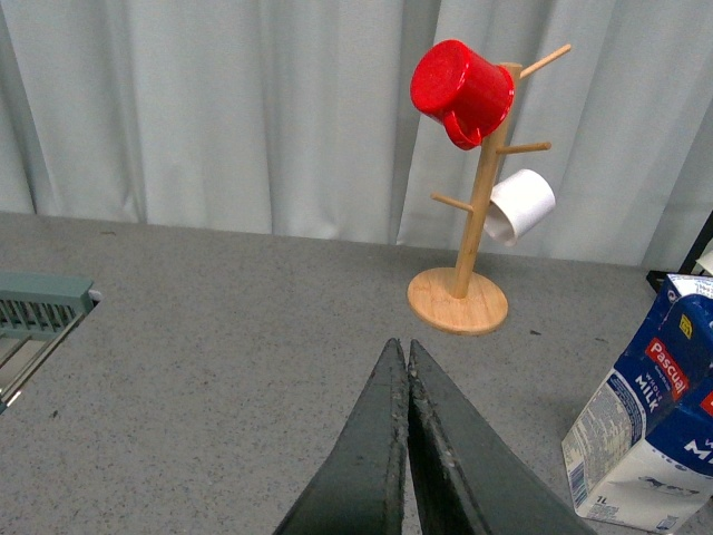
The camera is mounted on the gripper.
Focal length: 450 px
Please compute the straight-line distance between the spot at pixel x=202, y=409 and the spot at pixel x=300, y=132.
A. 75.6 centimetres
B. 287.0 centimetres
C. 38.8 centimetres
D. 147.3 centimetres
C

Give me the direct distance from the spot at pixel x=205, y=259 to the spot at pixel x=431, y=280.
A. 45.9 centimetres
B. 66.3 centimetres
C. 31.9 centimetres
C

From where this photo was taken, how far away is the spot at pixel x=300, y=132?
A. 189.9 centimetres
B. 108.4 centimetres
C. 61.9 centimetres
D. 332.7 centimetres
C

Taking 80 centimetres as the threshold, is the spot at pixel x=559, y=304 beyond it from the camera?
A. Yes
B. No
B

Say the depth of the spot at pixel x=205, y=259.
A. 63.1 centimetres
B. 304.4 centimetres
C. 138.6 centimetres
A

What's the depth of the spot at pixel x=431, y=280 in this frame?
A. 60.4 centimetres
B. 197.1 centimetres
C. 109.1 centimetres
A

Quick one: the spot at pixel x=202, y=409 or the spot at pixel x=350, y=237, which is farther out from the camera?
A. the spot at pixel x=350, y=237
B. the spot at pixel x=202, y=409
A

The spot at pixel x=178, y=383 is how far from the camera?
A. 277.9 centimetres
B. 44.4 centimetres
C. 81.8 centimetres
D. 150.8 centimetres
B

